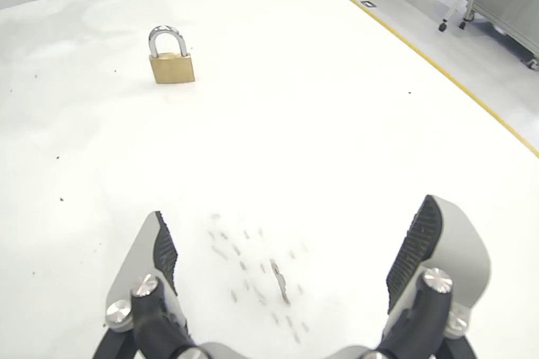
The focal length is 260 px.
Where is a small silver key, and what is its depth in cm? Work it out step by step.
Pixel: (281, 283)
Edges: (272, 260), (289, 303)
Apparent size = sqrt((289 - 272)**2 + (303 - 260)**2) = 46 px
Physical size ~ 3.5 cm
Depth = focal length * physical size / apparent size = 260 * 3.5 / 46 = 19.8 cm
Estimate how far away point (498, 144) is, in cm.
33.4
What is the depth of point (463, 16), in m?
2.456
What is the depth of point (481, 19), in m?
2.570
